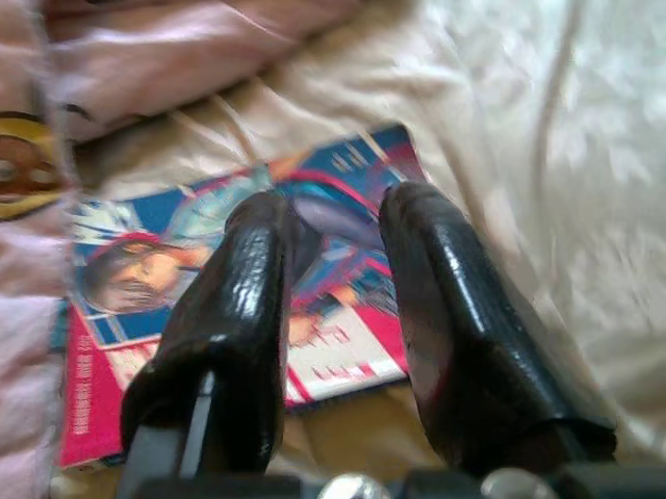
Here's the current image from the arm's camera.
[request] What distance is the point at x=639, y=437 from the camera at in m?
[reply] Looking through the camera, the point at x=639, y=437 is about 0.192 metres away.
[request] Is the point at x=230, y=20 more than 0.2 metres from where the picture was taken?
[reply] Yes
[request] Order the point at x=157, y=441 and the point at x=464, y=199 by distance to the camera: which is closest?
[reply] Between the point at x=157, y=441 and the point at x=464, y=199, the one more in the foreground is the point at x=157, y=441.
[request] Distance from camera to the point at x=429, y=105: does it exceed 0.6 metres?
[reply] No
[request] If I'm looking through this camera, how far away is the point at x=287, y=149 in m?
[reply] The camera sees the point at x=287, y=149 at a depth of 0.285 metres.
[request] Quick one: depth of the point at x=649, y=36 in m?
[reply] The camera sees the point at x=649, y=36 at a depth of 0.320 metres.
